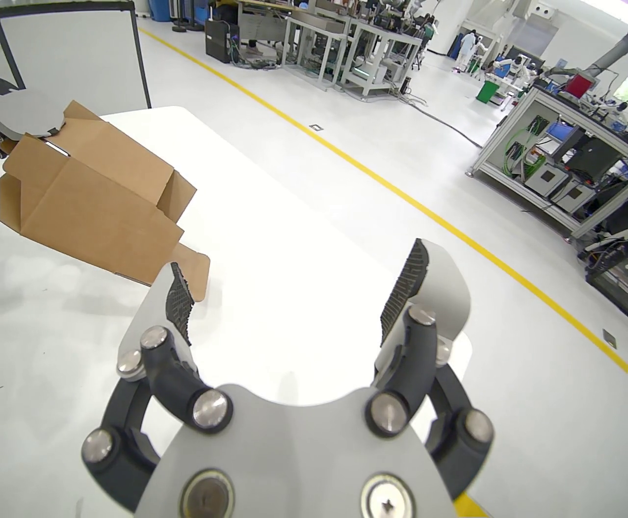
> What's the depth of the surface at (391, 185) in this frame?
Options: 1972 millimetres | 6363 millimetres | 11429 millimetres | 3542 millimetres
1972 millimetres
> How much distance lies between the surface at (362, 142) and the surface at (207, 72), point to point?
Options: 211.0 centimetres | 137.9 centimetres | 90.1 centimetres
211.0 centimetres
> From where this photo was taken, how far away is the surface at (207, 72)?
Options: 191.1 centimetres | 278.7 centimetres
278.7 centimetres
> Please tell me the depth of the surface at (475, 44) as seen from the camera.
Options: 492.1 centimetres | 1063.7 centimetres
492.1 centimetres
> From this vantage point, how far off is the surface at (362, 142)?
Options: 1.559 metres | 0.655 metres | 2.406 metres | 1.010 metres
2.406 metres
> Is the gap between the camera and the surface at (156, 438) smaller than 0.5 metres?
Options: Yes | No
Yes
